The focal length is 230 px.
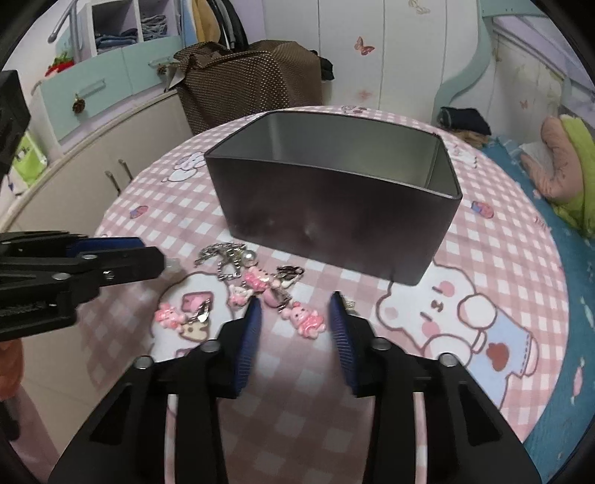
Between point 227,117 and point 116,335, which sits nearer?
point 116,335

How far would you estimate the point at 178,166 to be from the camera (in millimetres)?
274

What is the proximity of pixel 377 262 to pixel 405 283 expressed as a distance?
0.084ft

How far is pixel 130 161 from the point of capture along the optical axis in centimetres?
63.0

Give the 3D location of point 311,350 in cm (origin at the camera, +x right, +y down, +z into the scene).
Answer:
(1.0, 5.4, 11.2)

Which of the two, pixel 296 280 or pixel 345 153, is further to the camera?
pixel 345 153

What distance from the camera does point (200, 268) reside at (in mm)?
155

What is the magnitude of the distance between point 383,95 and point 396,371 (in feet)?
5.314

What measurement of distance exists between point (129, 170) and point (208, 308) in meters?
0.794

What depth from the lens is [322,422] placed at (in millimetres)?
86

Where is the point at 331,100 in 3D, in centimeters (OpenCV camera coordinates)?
(25.9, -98.8, 130.9)

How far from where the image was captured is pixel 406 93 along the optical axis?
1.110 meters

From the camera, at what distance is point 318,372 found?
0.341 ft

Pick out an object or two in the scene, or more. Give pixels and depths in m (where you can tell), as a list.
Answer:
- chain (226,255)
- pink bear charm (303,319): 0.121 m

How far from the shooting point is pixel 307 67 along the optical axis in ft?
2.598

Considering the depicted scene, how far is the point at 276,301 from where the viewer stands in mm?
133

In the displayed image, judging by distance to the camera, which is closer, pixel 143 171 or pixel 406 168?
pixel 406 168

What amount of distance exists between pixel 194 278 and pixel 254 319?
0.228 feet
